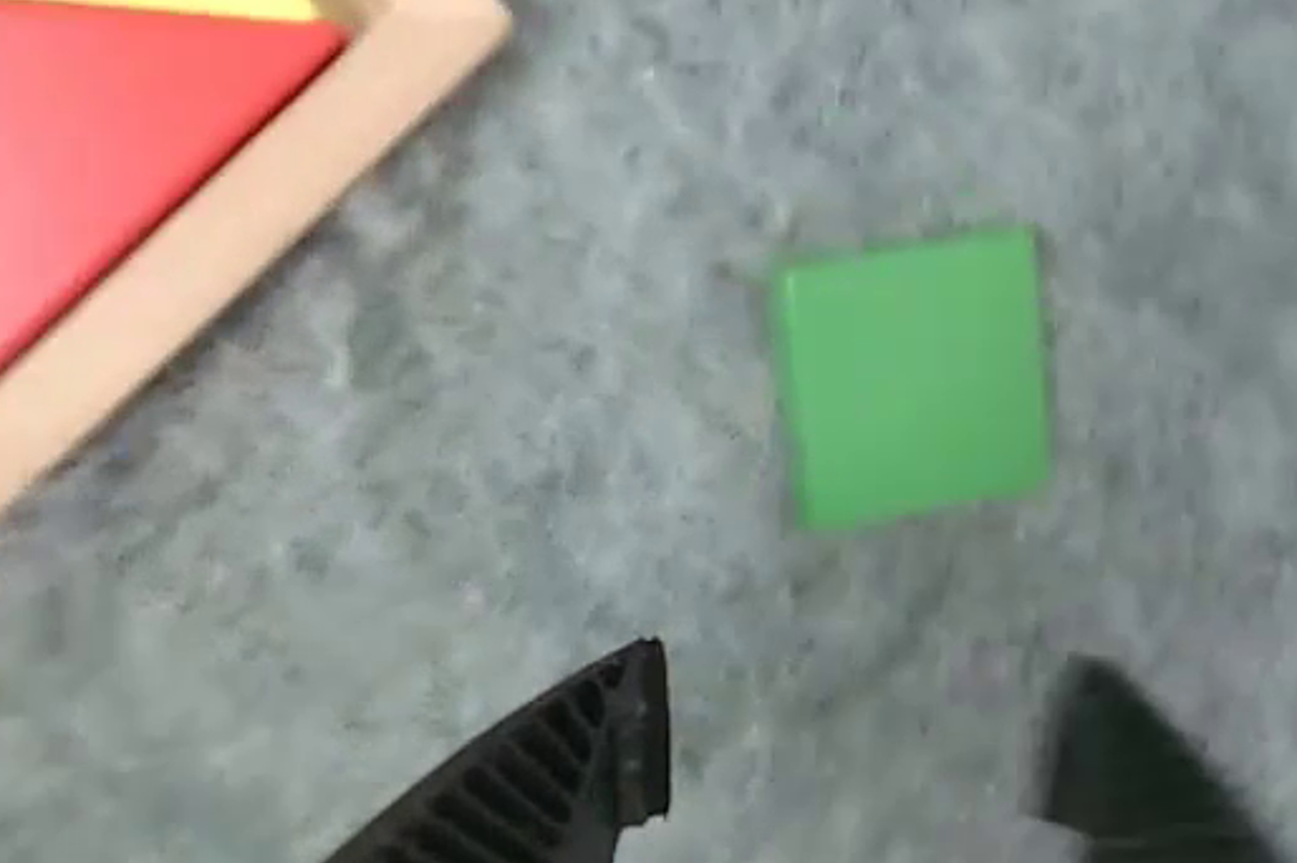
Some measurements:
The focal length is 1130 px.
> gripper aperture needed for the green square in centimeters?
About 3.8 cm.
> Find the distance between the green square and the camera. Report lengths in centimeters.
About 15.3 cm.
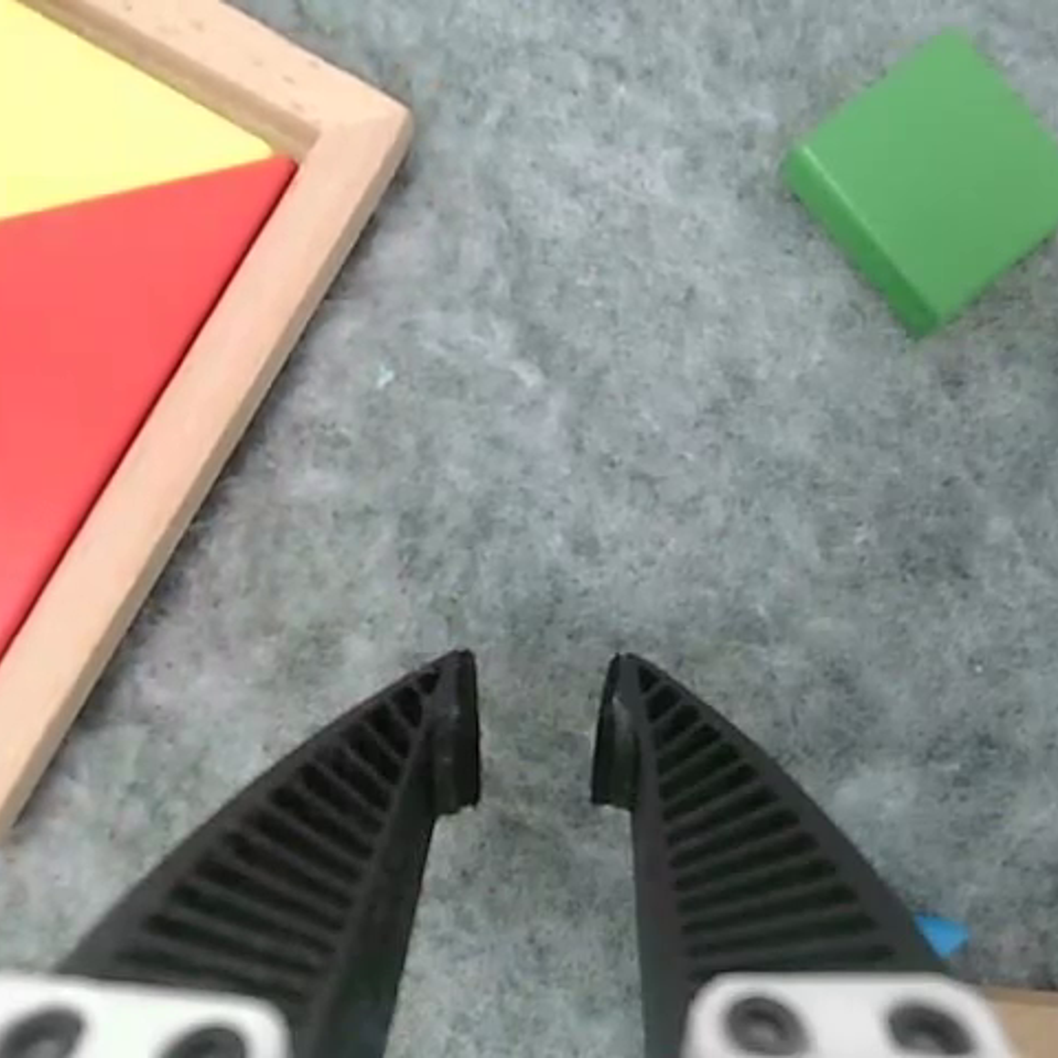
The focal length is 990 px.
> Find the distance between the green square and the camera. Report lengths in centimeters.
About 15.5 cm.
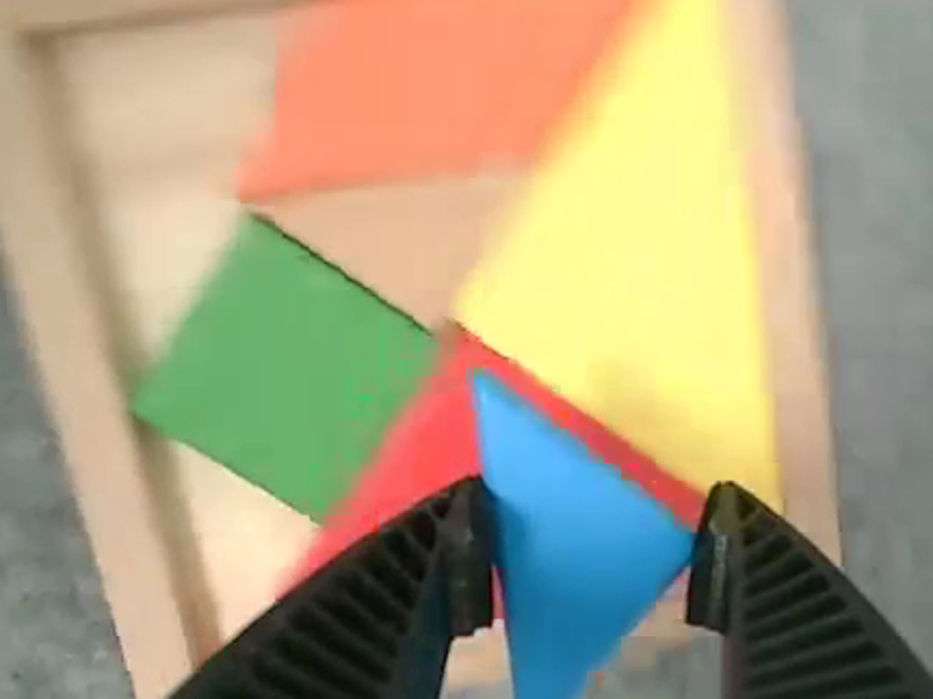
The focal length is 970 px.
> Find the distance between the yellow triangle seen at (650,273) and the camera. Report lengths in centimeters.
About 15.7 cm.
